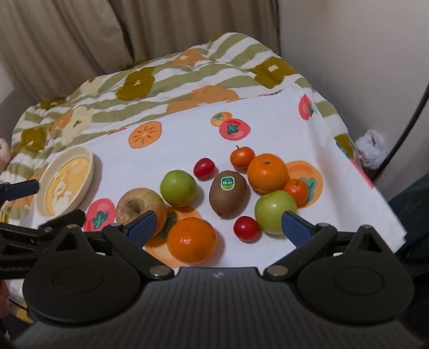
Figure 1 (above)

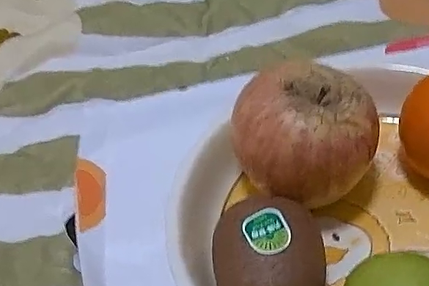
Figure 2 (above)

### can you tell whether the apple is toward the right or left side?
Right

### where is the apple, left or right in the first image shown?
Left

